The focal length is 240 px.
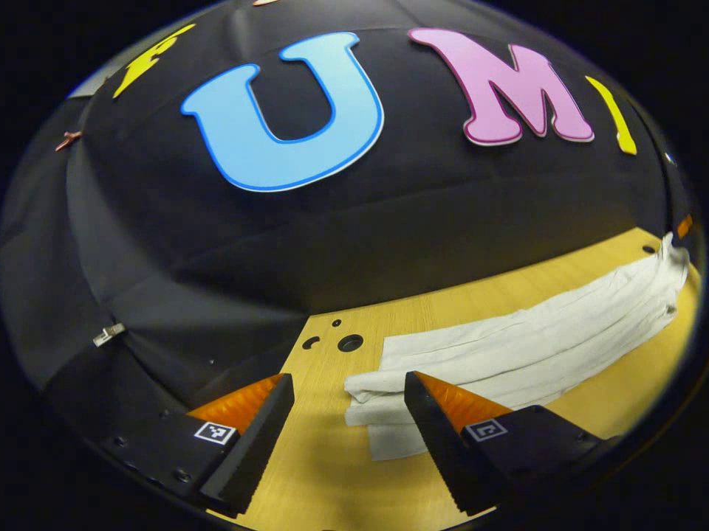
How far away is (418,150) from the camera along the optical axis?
31.3cm

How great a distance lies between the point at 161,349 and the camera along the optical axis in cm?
42.2

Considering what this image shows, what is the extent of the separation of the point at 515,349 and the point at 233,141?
591mm

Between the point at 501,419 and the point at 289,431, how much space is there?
0.33 metres

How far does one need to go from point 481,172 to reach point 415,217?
148 mm

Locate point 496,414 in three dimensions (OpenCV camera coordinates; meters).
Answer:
(0.069, 0.081, 0.076)

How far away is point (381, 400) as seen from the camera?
0.29m

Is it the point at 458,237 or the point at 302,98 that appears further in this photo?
the point at 458,237

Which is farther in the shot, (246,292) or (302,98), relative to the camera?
(246,292)

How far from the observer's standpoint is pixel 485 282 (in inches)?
19.43

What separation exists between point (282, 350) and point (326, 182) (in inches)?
20.16

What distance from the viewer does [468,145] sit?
11.63 inches

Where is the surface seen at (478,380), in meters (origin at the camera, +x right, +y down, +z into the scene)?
(0.175, 0.182, 0.261)

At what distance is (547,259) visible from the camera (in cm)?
42.4

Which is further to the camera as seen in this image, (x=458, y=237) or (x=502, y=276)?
(x=502, y=276)

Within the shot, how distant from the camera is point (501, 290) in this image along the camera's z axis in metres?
0.44

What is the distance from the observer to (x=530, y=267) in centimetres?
46.8

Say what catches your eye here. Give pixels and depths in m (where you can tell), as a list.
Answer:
- table (326, 458)
- trousers (524, 346): 0.274 m
